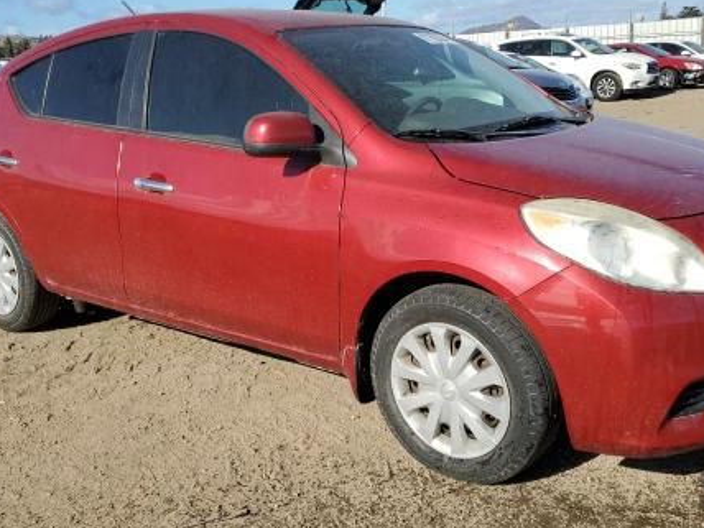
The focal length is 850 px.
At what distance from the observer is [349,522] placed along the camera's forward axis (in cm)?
278

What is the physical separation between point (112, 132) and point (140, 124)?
186mm

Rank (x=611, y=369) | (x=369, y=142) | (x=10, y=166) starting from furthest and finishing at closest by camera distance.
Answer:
(x=10, y=166)
(x=369, y=142)
(x=611, y=369)

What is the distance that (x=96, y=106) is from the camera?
13.4ft

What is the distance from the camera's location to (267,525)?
279 centimetres

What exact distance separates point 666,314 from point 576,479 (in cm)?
77

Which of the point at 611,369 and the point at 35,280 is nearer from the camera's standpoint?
the point at 611,369

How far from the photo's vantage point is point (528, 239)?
2.66m

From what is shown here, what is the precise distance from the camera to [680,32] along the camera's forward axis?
115 ft

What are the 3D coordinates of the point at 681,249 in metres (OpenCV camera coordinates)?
(1.01, -0.05, 2.59)

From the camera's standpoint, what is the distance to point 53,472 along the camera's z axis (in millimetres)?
3207

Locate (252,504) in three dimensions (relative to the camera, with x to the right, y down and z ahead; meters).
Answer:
(-0.34, 0.81, 2.92)

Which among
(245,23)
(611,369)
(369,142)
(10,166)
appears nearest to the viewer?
(611,369)

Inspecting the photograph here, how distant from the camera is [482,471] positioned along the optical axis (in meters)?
2.89

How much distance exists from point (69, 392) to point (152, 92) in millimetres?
1407

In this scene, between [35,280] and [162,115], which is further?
[35,280]

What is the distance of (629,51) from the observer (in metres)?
24.7

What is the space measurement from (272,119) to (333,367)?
97 centimetres

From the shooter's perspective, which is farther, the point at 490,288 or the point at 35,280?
the point at 35,280

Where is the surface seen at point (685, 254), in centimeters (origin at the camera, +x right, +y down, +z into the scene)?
(102, -3, 259)

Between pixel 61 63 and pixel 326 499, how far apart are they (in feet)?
8.89

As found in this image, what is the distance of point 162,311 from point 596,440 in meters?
2.02

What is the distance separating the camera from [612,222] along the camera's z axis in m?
2.64
